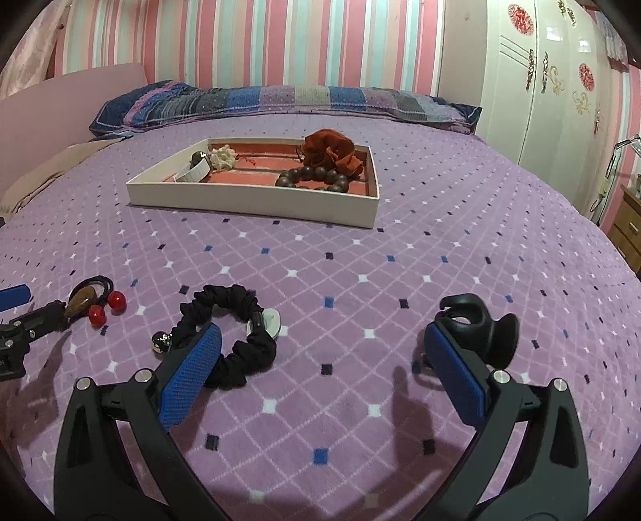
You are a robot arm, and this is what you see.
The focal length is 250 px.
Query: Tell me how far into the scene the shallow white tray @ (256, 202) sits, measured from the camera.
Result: Roughly 24.6 centimeters from the viewpoint.
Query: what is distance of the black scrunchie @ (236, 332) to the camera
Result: About 14.0 centimeters.
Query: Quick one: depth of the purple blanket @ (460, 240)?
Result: About 23.3 centimeters.
